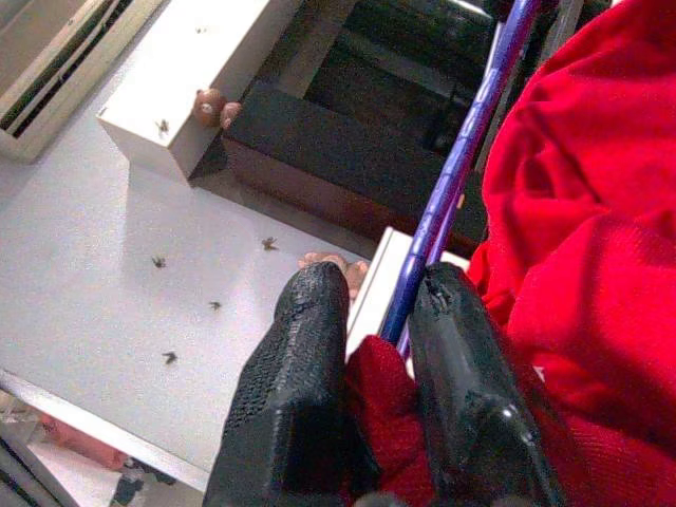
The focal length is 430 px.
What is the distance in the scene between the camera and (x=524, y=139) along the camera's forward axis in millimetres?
185

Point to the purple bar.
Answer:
(454, 180)

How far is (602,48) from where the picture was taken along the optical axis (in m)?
0.18

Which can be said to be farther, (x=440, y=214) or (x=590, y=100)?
(x=590, y=100)

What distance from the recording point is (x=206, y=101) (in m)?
1.28

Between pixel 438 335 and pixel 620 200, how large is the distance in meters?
0.12

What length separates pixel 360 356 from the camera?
7.9 centimetres

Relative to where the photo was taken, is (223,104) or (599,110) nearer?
(599,110)

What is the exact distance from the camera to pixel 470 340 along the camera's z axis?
6.5cm

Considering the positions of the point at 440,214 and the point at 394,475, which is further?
the point at 440,214

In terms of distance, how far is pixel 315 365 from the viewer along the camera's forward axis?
61 mm

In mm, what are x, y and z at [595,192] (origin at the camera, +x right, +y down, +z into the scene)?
(95, -23, 159)

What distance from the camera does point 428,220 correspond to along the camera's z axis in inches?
4.18

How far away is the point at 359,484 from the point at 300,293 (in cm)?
3.2

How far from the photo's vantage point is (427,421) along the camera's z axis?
6.6 cm

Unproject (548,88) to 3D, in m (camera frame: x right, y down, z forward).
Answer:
(0.089, -0.071, 0.183)

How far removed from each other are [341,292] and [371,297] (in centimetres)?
97.0

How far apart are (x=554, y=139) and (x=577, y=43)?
48 mm
